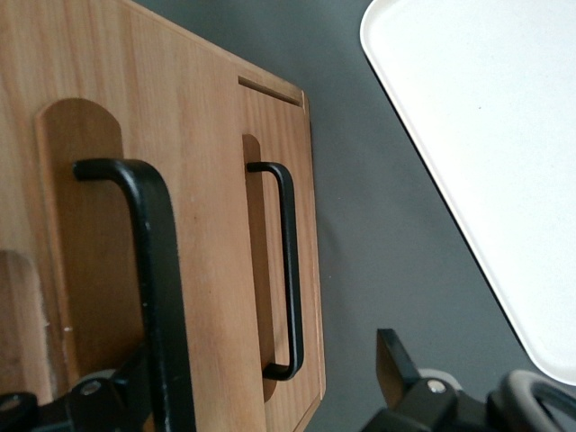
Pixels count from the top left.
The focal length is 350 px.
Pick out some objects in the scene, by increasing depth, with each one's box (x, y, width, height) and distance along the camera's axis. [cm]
1. wooden cabinet: [0, 0, 325, 432]; 14.1 cm
2. white tray: [361, 0, 215, 384]; 29.9 cm

